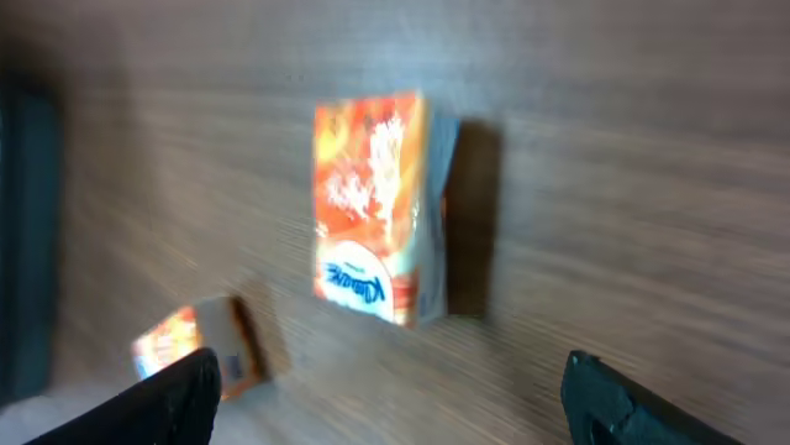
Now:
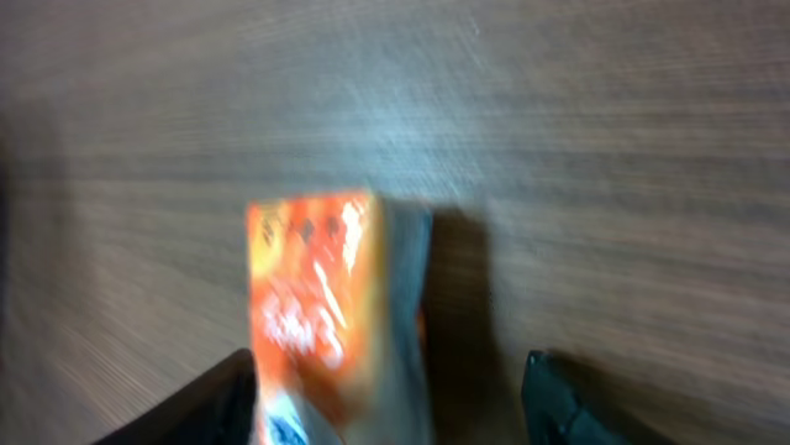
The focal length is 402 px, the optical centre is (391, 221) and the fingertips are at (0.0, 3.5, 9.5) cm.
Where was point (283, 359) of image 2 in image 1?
[342, 217]
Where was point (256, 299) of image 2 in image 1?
[319, 178]
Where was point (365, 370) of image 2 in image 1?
[403, 221]
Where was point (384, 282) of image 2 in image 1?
[424, 160]
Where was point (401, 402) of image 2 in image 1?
[426, 248]
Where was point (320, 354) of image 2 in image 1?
[373, 210]
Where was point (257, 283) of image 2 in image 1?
[321, 166]
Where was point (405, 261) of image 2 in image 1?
[438, 151]
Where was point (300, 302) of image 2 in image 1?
[359, 175]
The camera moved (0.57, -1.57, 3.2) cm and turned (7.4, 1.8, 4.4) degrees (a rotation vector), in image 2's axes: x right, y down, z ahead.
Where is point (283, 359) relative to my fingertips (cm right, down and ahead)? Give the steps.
In image 1: (342, 217)
Lens distortion: small
Corrected for the turn = (342, 217) rotated by (-7.4, -1.8, -4.4) degrees = (331, 274)
Parallax in y = 274 - 359 = -85 px
Pixels from centre = 274 - 221 = 53 px
Depth = (focal length · move down - pixels from centre · move ahead) / parallax = (402 · (-1.57) - 53 · 3.2) / (-85) = (-631.14 - 169.6) / (-85) = -800.74 / (-85) = 9.4 cm
Right of the camera = (x - centre x) · depth / focal length = (283 - 391) · 9.4 / 402 = -2.5 cm
Down from the camera = (y - centre y) · depth / focal length = (359 - 221) · 9.4 / 402 = 3.2 cm
From the fingertips = (right, down, depth) - fingertips = (-2.5, 3.2, 9.4) - (0.0, 3.5, 9.5) = (-2.5, -0.3, -0.1) cm
If I closed now, would that point be between the fingertips? maybe
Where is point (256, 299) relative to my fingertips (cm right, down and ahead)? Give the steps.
In image 1: (319, 178)
Lens distortion: small
Corrected for the turn = (319, 178) rotated by (-7.4, -1.8, -4.4) degrees = (305, 236)
Parallax in y = 236 - 299 = -63 px
Pixels from centre = 236 - 221 = 15 px
Depth = (focal length · move down - pixels from centre · move ahead) / parallax = (402 · (-1.57) - 15 · 3.2) / (-63) = (-631.14 - 48) / (-63) = -679.14 / (-63) = 10.8 cm
Right of the camera = (x - centre x) · depth / focal length = (256 - 391) · 10.8 / 402 = -3.6 cm
Down from the camera = (y - centre y) · depth / focal length = (299 - 221) · 10.8 / 402 = 2.1 cm
From the fingertips = (right, down, depth) - fingertips = (-3.6, 2.1, 10.8) - (0.0, 3.5, 9.5) = (-3.6, -1.4, 1.3) cm
If I closed now, would that point be between the fingertips? no
